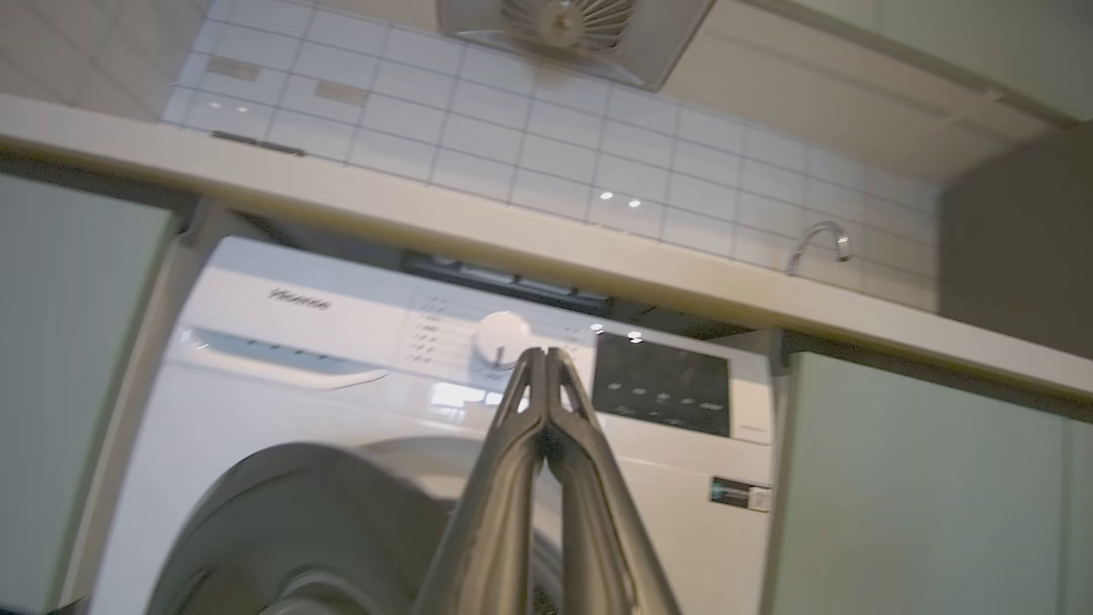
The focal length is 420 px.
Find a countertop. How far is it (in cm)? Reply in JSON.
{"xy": [512, 239], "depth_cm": 38.1}
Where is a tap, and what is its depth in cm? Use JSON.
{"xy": [843, 244], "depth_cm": 90.3}
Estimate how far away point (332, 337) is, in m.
0.379
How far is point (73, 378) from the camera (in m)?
0.342
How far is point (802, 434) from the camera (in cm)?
40.2
